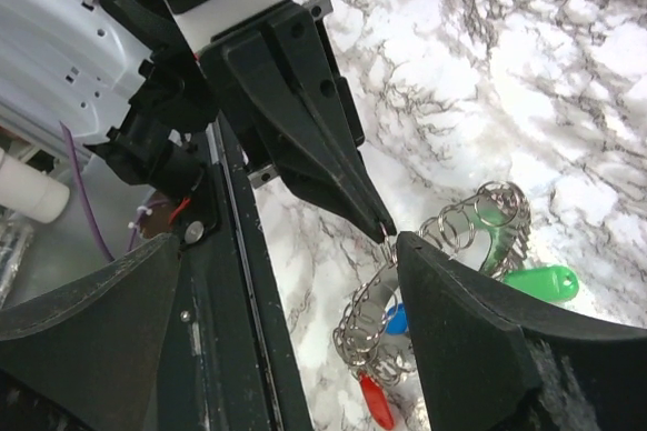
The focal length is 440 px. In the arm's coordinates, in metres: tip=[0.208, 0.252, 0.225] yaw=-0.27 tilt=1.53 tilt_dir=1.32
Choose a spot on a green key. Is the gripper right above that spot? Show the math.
Green key: pixel (553, 282)
Going straight down, the gripper lands at: (461, 374)
Gap right in the picture ≈ 0.074 m
Gap up in the picture ≈ 0.042 m
Picture right, in the arm's axes = (cos(yaw), sin(yaw)) = (cos(-0.27), sin(-0.27)) = (0.964, -0.267)
Picture up, in the arm's axes = (-sin(yaw), cos(yaw)) = (0.267, 0.964)
Move = gap right × picture right + gap up × picture up = 0.074 × (0.964, -0.267) + 0.042 × (0.267, 0.964) = (0.083, 0.021) m
Goal = tip + move = (0.208, 0.252) + (0.083, 0.021) = (0.291, 0.273) m
Distance to move = √(0.083² + 0.021²) = 0.086 m
Lined up (within 0.02 m)? 0.086 ≥ 0.02, so no
